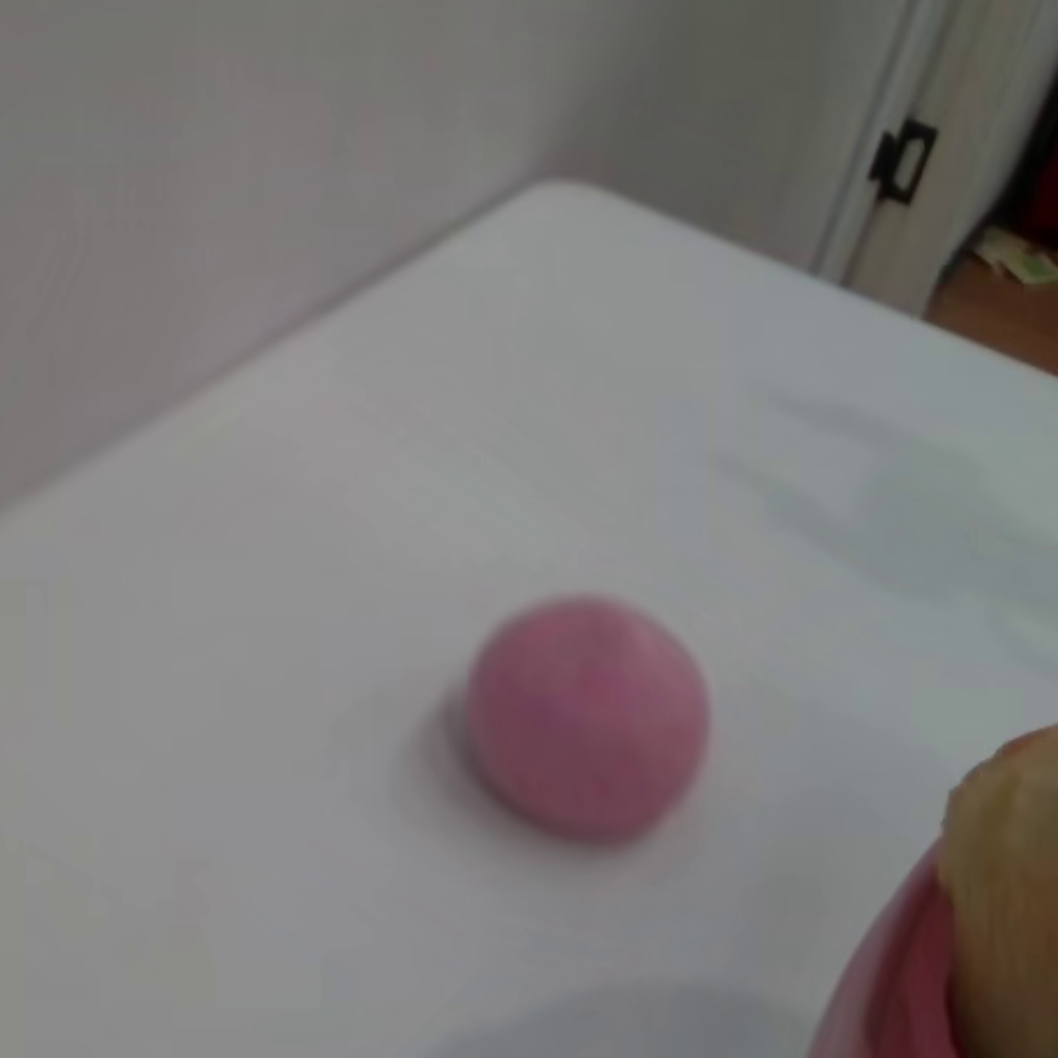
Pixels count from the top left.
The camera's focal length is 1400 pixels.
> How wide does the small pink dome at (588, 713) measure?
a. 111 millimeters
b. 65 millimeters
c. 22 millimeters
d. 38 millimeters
b
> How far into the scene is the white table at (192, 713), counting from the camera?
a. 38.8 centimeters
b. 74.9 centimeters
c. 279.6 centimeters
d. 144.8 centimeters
a
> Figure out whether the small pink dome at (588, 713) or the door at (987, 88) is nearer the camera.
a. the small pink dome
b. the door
a
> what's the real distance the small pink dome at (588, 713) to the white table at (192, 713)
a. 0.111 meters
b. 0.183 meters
a
